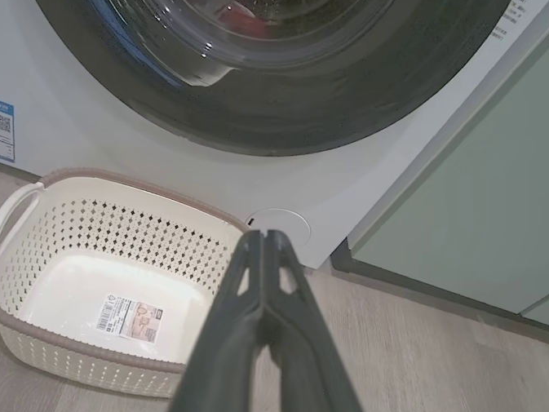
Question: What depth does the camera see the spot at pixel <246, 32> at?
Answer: 45.8 cm

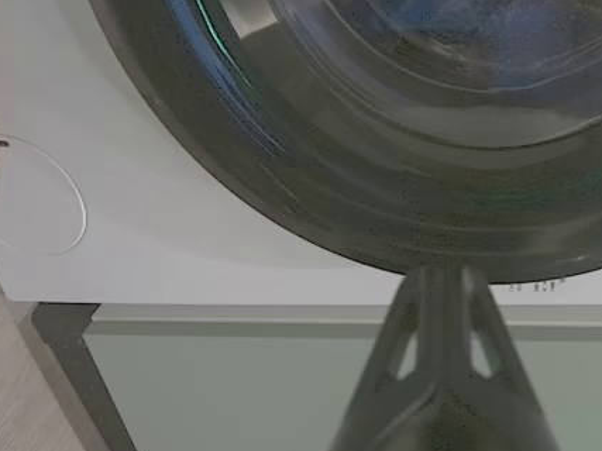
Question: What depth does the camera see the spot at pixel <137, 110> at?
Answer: 53.4 cm

